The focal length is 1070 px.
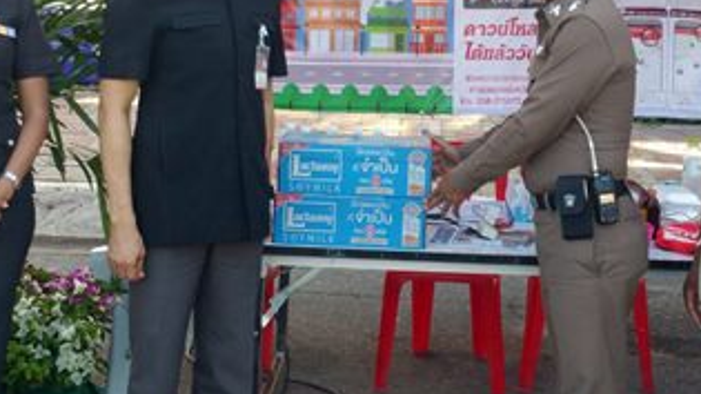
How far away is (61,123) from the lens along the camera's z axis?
3669mm

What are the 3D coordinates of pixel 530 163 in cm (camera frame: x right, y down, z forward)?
(51, -9, 299)

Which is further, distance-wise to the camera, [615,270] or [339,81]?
[339,81]

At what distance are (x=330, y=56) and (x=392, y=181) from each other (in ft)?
5.53

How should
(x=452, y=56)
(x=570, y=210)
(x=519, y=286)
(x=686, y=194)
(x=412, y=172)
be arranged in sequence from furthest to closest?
(x=519, y=286) > (x=452, y=56) > (x=686, y=194) > (x=412, y=172) > (x=570, y=210)

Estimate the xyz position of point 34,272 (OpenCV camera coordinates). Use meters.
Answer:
(-1.16, 0.27, 3.99)

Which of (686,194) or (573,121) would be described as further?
(686,194)

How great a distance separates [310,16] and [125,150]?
83.9 inches

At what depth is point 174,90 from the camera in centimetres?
298

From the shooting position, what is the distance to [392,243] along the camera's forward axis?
136 inches

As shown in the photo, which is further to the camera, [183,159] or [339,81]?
[339,81]

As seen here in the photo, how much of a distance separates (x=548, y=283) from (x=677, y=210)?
1239 millimetres

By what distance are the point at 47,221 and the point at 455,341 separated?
167 inches

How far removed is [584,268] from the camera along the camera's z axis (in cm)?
292

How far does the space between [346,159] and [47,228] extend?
5189mm

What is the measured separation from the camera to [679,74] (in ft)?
16.1

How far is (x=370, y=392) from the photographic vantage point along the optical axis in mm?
4556

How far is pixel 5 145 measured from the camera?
298 cm

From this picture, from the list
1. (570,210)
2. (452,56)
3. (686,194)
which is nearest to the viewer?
(570,210)

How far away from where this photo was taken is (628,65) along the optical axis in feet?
9.47

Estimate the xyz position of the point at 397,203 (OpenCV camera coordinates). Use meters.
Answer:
(0.15, 0.02, 3.43)

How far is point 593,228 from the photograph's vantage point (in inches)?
114

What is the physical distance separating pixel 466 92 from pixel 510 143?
2054 millimetres
